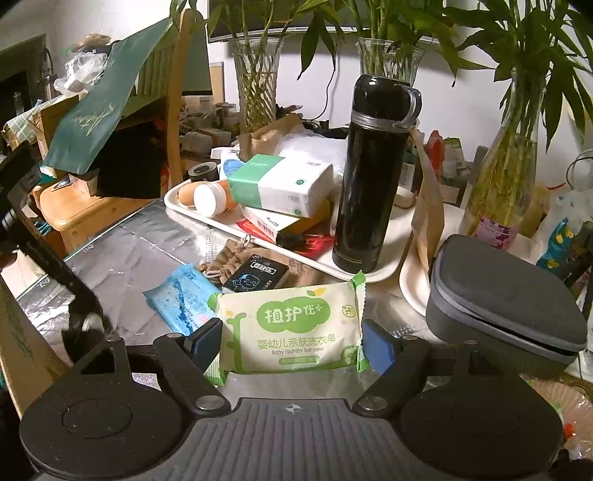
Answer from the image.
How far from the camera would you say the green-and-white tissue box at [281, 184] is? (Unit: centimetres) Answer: 36cm
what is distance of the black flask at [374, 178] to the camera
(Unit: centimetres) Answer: 28cm
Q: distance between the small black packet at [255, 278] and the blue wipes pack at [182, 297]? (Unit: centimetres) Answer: 9cm
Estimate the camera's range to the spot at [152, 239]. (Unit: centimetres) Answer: 41cm
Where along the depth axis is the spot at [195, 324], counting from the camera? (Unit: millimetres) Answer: 276mm
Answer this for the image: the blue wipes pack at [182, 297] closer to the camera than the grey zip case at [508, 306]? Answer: No
